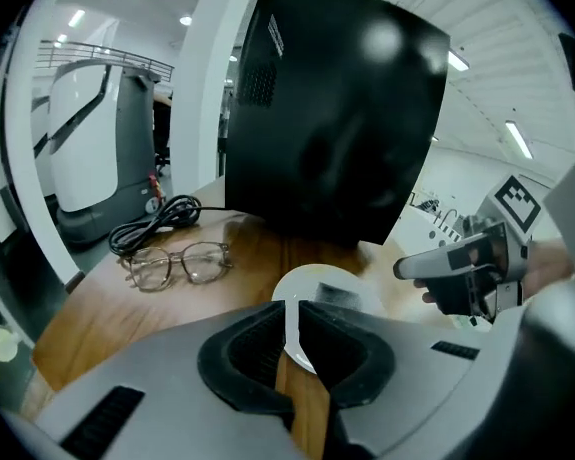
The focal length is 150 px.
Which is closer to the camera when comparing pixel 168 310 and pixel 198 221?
pixel 168 310

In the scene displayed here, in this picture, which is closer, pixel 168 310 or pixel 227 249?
pixel 168 310

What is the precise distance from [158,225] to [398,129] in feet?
1.776

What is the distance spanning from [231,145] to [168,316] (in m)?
0.327

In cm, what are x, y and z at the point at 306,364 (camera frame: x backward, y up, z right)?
(-14.9, -16.6, 2.2)

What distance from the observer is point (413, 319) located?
0.226 m

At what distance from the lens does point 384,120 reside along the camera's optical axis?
0.211 m

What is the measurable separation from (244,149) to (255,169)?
1.88 inches

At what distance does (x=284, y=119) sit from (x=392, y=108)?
0.204m

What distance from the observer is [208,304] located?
19.9 centimetres

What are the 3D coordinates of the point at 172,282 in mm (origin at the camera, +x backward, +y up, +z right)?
(-209, -87, -190)

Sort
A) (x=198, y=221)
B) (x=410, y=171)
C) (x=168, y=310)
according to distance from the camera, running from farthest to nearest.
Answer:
1. (x=198, y=221)
2. (x=410, y=171)
3. (x=168, y=310)

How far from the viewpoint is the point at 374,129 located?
224 mm

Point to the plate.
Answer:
(318, 285)

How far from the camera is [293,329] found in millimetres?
186

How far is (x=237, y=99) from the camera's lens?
9.15 inches

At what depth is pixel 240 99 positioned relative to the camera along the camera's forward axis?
0.232 meters

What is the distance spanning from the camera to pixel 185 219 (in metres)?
0.322
